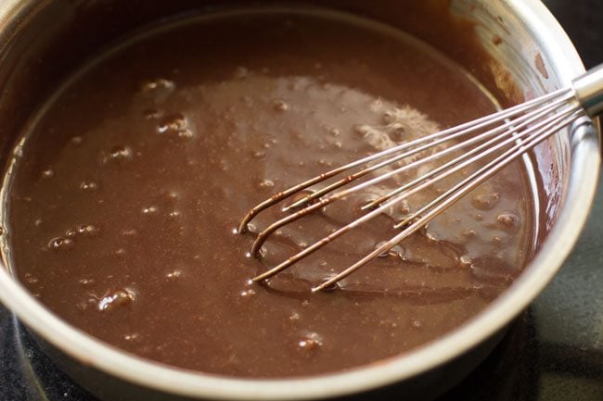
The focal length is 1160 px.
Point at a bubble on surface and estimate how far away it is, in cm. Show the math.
Position in the image: (116, 299)
Opposite edges: (97, 307), (134, 293)
Apparent span = sqrt((134 - 97)^2 + (307 - 293)^2) = 40 px
Real span ≈ 1.2 cm
Distance = focal length * real span / apparent span = 1160 * 1.2 / 40 = 34.8 cm
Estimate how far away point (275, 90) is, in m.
0.44
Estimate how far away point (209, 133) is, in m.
0.42
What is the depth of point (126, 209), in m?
0.40
